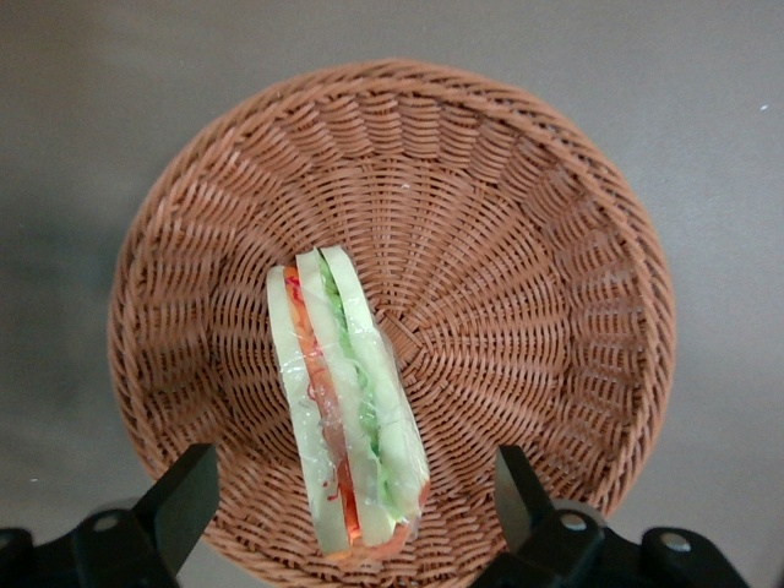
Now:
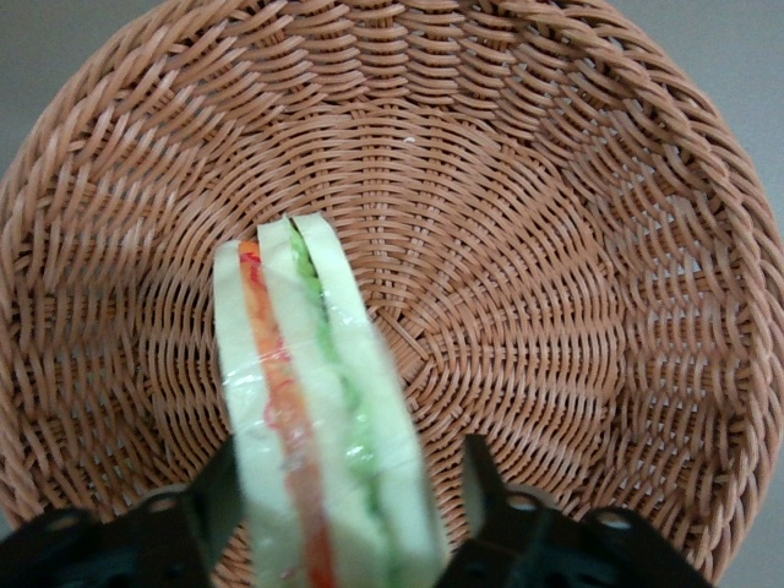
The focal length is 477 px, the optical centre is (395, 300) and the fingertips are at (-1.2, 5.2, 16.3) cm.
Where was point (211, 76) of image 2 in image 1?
[262, 152]
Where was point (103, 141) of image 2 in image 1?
[191, 202]
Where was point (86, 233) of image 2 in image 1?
[178, 264]
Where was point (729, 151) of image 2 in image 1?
[628, 203]
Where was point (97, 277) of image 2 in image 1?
[184, 293]
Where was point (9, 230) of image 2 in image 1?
[133, 268]
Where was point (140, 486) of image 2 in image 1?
[218, 438]
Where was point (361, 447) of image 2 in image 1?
[368, 411]
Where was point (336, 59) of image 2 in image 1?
[350, 133]
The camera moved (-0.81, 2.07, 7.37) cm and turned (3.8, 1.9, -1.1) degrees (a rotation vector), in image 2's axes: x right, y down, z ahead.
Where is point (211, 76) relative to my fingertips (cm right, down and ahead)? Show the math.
Match in image 1: (262, 152)
Lens distortion: small
With the camera's turn undone = (262, 152) rotated by (-3.8, -1.9, 1.1) degrees = (250, 182)
Disparity in y = 182 - 76 = 106 px
Pixels from centre = 182 - 300 = -118 px
Depth = (focal length * move down - pixels from centre * move ahead) / disparity = (477 * 2.07 - (-118) * 7.37) / 106 = (987.39 - (-869.66)) / 106 = 1857.05 / 106 = 17.5 cm
Right of the camera = (x - centre x) * depth / focal length = (211 - 395) * 17.5 / 477 = -6.8 cm
Down from the camera = (y - centre y) * depth / focal length = (76 - 300) * 17.5 / 477 = -8.2 cm
Offset = (right, down, depth) - fingertips = (-6.8, -8.2, 17.5) - (-1.2, 5.2, 16.3) = (-5.6, -13.4, 1.2) cm
Between the fingers? no
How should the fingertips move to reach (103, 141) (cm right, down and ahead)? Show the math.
Match in image 1: (191, 202)
Lens distortion: small
With the camera's turn undone = (191, 202) rotated by (-3.8, -1.9, 1.1) degrees = (176, 229)
Disparity in y = 229 - 141 = 88 px
Pixels from centre = 229 - 300 = -71 px
Depth = (focal length * move down - pixels from centre * move ahead) / disparity = (477 * 2.07 - (-71) * 7.37) / 88 = (987.39 - (-523.27)) / 88 = 1510.66 / 88 = 17.2 cm
Right of the camera = (x - centre x) * depth / focal length = (103 - 395) * 17.2 / 477 = -10.5 cm
Down from the camera = (y - centre y) * depth / focal length = (141 - 300) * 17.2 / 477 = -5.7 cm
Offset = (right, down, depth) - fingertips = (-10.5, -5.7, 17.2) - (-1.2, 5.2, 16.3) = (-9.3, -10.9, 0.9) cm
Between the fingers? no
